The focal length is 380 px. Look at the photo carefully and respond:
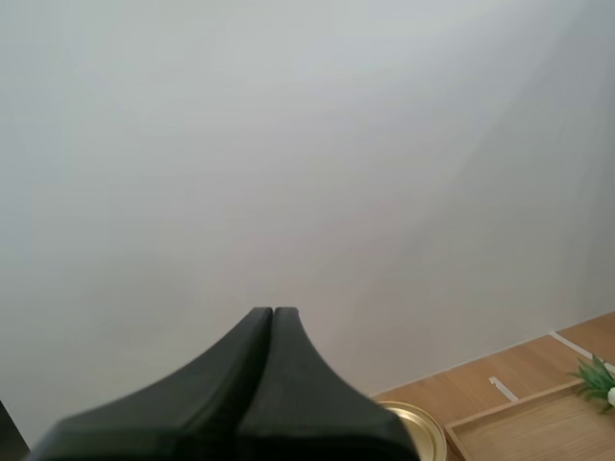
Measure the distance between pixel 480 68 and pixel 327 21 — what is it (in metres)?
0.260

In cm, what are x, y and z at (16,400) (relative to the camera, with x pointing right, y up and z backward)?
(-48.3, -27.9, -60.2)

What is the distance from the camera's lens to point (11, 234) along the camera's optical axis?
0.551 metres

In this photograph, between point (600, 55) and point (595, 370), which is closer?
point (595, 370)

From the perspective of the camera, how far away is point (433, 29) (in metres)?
0.577

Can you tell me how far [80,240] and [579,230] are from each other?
85.8 cm

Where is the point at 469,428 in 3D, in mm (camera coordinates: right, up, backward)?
(227, -293, -542)

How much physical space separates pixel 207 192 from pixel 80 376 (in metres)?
0.373

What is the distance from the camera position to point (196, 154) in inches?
22.20

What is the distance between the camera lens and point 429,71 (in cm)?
58.7

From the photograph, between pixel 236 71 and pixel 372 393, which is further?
pixel 372 393

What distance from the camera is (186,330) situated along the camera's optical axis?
24.42 inches

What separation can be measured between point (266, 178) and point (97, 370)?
16.69 inches

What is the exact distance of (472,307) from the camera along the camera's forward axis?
68.4 cm

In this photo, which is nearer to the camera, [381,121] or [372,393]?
[381,121]

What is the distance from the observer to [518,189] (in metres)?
0.652

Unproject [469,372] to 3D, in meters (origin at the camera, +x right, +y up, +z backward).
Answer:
(0.283, -0.261, -0.677)

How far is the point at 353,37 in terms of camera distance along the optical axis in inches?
22.12

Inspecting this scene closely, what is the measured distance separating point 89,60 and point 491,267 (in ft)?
2.363

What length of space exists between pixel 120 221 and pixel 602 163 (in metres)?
0.828

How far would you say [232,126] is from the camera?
1.846 feet
